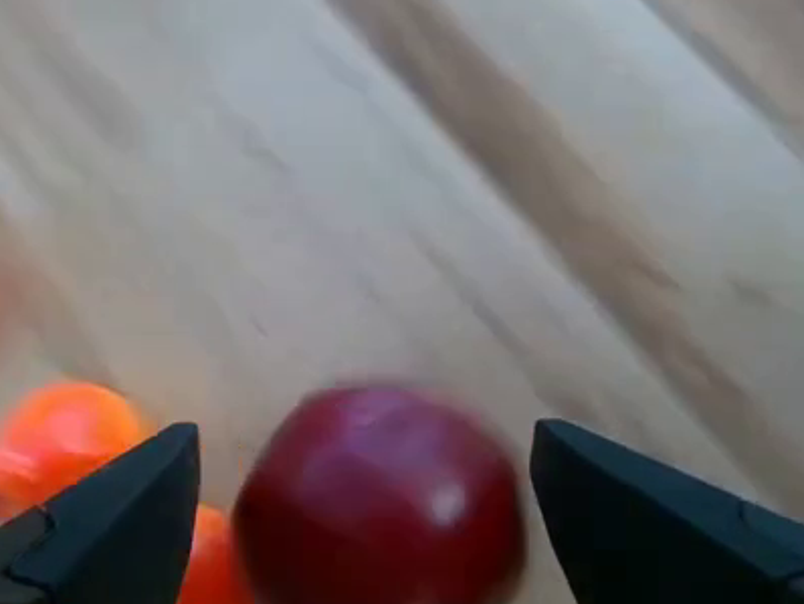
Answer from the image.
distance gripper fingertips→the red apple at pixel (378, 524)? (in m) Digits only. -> 0.016
